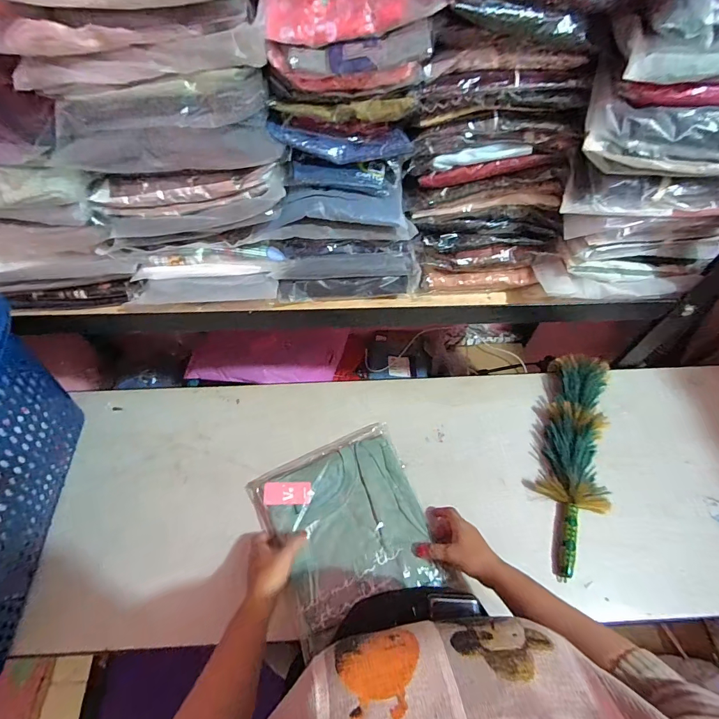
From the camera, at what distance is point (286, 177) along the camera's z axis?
0.598m

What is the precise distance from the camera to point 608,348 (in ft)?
3.757

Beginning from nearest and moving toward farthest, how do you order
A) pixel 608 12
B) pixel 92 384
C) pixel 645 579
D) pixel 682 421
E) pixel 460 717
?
pixel 460 717 < pixel 608 12 < pixel 645 579 < pixel 682 421 < pixel 92 384

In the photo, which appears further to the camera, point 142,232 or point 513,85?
point 142,232

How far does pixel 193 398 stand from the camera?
0.798 meters

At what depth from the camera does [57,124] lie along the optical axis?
0.494 meters

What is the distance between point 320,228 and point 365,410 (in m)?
0.380

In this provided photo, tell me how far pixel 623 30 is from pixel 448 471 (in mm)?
677

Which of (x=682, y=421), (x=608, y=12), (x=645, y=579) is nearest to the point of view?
(x=608, y=12)

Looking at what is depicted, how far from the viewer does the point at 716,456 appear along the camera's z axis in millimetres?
700

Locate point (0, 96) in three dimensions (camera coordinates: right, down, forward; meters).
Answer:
(-0.457, -0.336, 0.491)

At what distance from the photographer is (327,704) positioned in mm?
264

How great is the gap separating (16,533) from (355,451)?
516mm

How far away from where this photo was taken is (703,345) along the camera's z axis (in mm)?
1022

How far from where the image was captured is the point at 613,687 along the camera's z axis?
256 millimetres

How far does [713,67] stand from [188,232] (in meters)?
0.710

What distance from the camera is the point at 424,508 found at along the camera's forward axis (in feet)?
2.232

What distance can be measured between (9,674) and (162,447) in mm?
854

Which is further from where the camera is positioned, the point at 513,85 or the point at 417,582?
the point at 417,582

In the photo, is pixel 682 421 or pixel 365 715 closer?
pixel 365 715

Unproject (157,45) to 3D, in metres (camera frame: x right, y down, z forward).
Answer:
(-0.237, -0.369, 0.452)

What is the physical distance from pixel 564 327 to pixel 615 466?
0.634 meters

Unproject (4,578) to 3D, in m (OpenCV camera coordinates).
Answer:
(-0.492, 0.304, 0.534)
